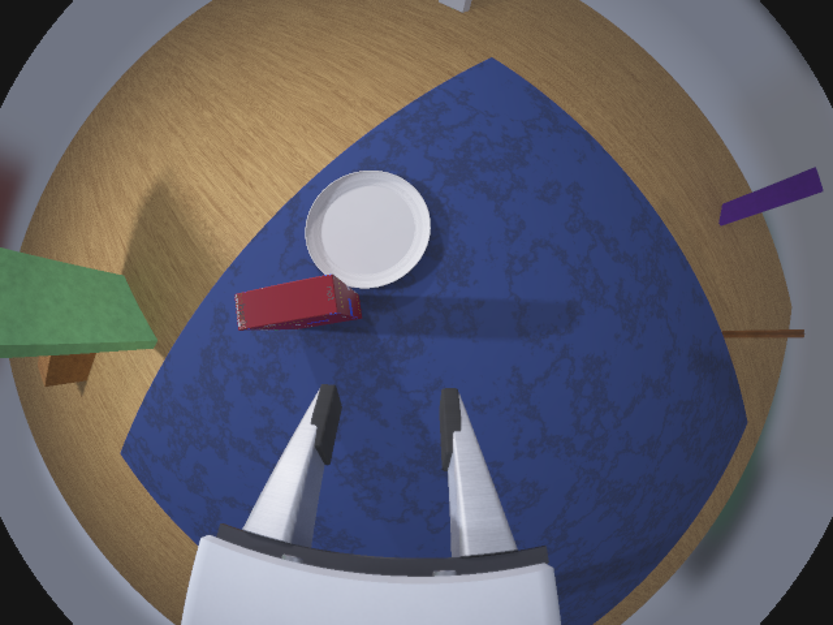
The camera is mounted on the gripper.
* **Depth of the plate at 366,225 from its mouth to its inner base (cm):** 1 cm
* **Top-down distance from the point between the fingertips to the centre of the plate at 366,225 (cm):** 17 cm
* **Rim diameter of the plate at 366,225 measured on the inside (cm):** 17 cm
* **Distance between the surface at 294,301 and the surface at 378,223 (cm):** 20 cm
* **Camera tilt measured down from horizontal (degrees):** 85°
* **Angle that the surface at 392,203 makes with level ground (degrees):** 0°
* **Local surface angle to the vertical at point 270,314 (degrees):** 90°
